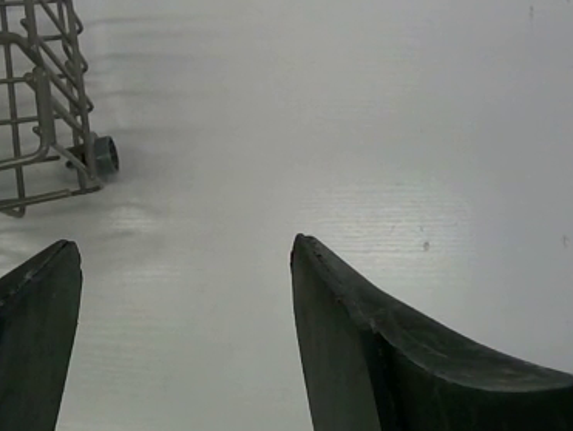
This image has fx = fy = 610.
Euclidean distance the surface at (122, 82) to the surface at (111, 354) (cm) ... 19.3
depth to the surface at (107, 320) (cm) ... 40.8
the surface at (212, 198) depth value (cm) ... 42.3
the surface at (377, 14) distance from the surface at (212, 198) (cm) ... 18.1
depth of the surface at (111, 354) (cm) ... 40.5
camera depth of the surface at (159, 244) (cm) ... 41.7
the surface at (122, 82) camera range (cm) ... 43.3
